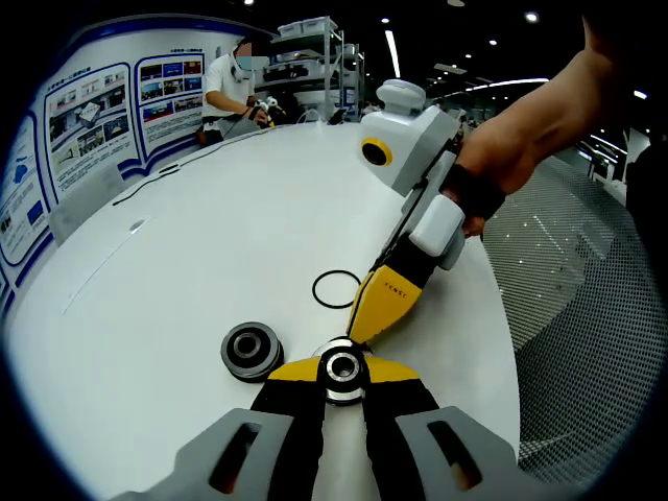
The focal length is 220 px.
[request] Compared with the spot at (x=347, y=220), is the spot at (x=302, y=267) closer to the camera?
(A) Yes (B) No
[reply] (A)
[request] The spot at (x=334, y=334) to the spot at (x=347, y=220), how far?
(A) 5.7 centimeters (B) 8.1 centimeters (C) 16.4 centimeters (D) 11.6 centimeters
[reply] (C)
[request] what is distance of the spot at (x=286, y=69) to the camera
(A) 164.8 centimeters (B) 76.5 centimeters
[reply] (A)
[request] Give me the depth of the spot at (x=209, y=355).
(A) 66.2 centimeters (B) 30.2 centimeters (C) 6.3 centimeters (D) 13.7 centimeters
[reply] (D)
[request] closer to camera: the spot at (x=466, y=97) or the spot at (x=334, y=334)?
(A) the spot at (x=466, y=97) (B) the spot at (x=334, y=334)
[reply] (B)
